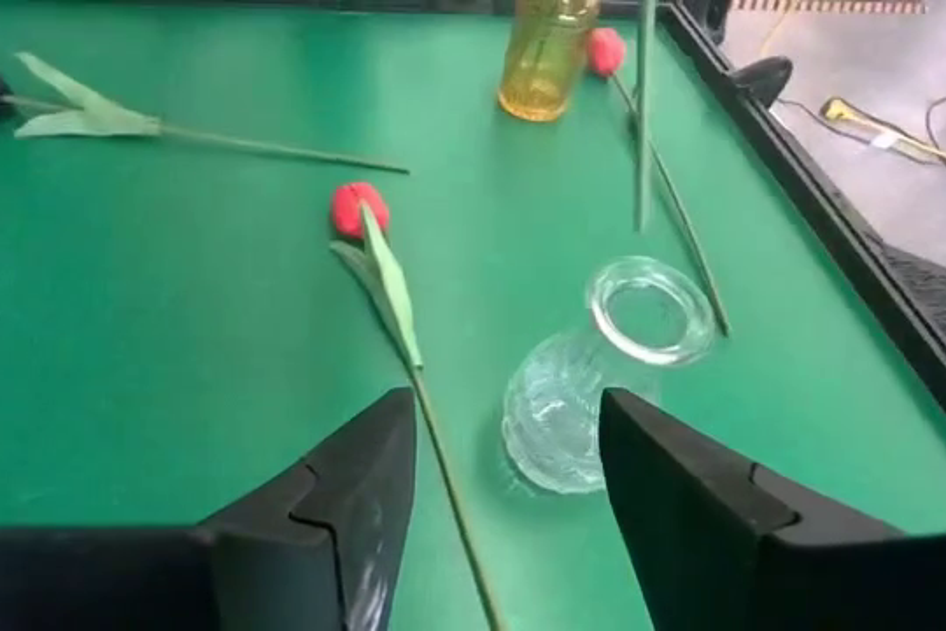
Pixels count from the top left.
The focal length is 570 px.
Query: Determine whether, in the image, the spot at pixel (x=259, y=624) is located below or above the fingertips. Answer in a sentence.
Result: The spot at pixel (x=259, y=624) appears below the fingertips in the image.
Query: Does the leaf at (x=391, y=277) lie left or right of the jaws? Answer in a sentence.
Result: In this image, the leaf at (x=391, y=277) sits on the gripper's left.
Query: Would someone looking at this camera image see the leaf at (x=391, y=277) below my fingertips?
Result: No.
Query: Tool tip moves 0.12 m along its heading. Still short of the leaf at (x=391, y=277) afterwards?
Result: yes
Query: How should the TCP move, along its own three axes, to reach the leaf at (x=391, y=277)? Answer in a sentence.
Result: Measured from the fingertips in gripper coordinates, the leaf at (x=391, y=277) lies 0.050 m left, 0.041 m down and 0.233 m forward.
